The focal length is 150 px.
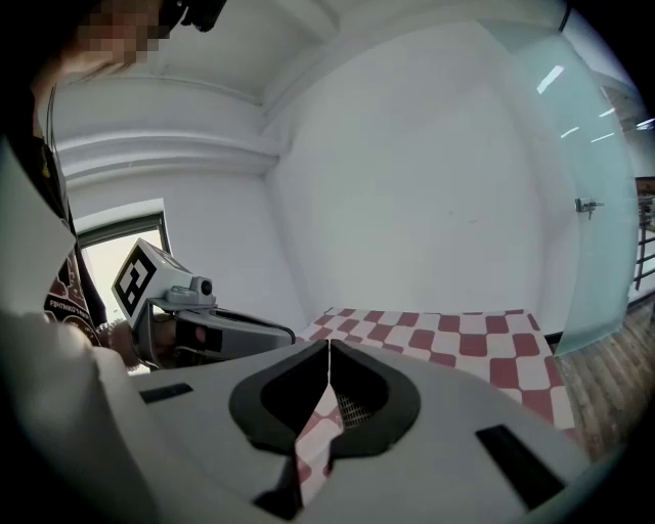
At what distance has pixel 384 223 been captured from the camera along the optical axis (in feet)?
3.35

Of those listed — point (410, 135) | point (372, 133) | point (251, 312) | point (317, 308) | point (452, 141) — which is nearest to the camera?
point (452, 141)

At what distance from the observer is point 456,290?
84.6 cm

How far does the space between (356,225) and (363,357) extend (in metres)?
1.13

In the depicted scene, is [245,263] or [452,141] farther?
[245,263]

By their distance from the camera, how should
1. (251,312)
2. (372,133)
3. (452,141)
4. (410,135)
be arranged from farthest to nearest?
(251,312), (372,133), (410,135), (452,141)

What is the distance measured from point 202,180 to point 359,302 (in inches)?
69.76

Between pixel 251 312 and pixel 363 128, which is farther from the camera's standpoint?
pixel 251 312

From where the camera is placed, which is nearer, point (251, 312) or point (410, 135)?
point (410, 135)

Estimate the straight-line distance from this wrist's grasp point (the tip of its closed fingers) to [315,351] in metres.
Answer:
0.02

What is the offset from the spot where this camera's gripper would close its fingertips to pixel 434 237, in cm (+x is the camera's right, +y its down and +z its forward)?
(67.2, -20.7, 75.6)

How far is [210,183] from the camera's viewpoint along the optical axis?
3.624ft

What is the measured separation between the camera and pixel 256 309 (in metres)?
1.34

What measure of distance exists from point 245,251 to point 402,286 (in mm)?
1376

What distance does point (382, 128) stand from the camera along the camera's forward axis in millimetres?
819

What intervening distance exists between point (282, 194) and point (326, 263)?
83.8 centimetres

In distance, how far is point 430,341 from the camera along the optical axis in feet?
1.18

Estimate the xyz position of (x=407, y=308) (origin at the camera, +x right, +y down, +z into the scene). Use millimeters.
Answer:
(593, 350, 1069)

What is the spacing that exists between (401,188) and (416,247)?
15.47 inches

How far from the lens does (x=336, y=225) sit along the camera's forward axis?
1.23 metres

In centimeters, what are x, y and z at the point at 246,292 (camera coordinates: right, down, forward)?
(-75.3, 27.2, 128.9)

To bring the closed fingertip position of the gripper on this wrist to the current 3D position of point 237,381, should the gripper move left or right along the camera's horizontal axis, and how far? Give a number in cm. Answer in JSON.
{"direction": "left", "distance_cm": 2.8}

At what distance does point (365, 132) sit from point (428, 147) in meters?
0.44

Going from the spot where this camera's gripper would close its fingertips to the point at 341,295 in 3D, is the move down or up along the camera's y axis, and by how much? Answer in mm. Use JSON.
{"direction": "down", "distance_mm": 251}

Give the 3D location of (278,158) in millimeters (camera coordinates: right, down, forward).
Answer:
(-519, -1073, 1375)

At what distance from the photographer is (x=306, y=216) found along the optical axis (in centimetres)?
137.4

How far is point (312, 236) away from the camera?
1398 millimetres
